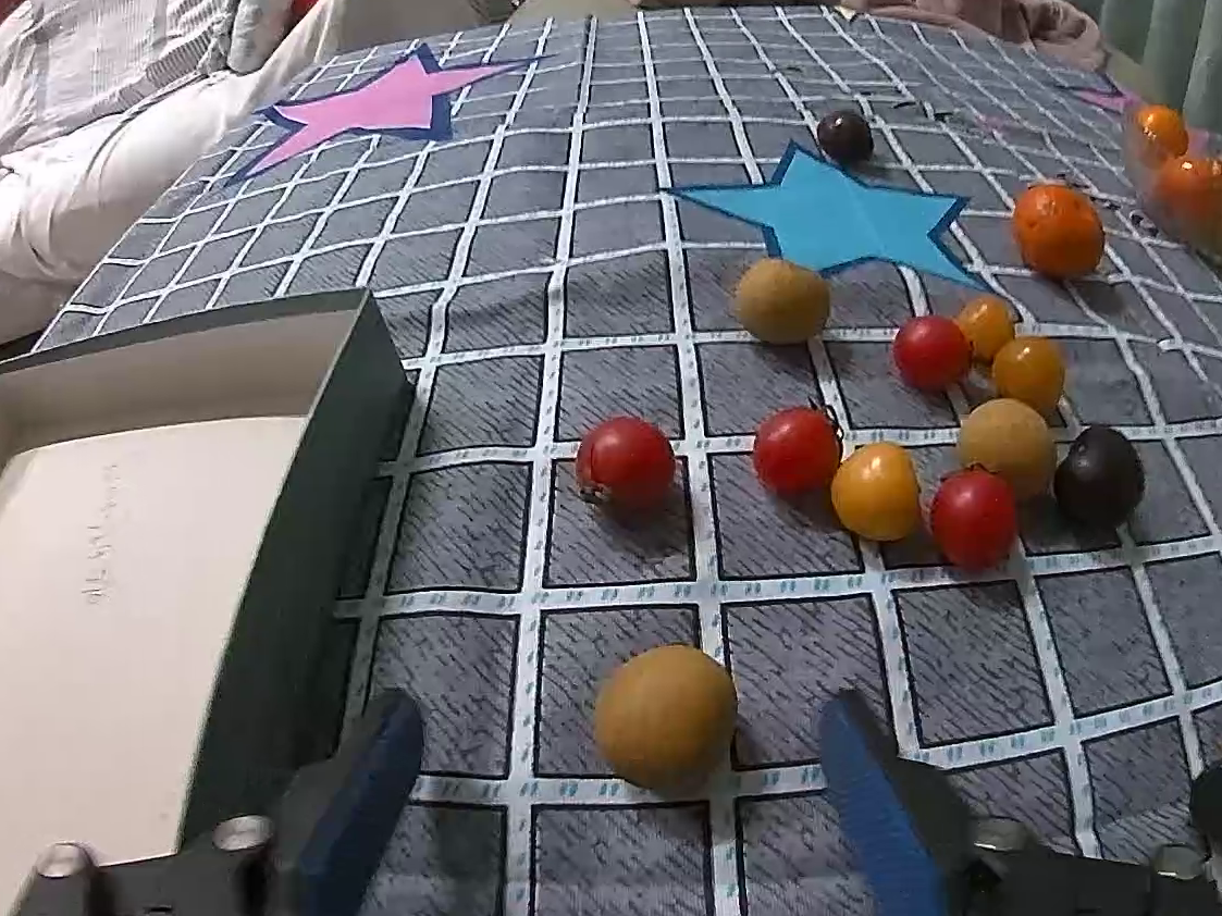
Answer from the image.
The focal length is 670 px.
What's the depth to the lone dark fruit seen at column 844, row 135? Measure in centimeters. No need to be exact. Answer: 25cm.
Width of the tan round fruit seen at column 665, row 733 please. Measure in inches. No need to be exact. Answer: 1in.
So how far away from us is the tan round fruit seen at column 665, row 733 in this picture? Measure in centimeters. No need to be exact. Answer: 11cm.
